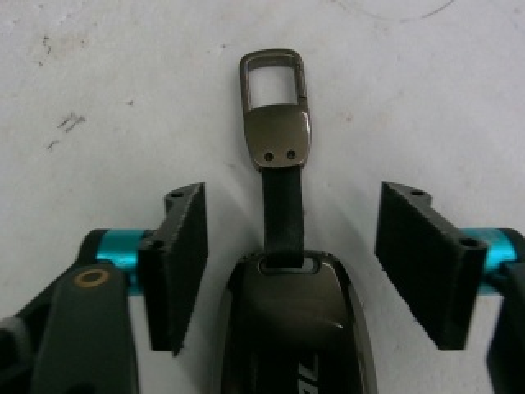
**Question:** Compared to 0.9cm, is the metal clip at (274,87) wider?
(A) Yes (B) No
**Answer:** A

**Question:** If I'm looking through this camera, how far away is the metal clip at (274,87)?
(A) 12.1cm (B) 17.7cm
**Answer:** A

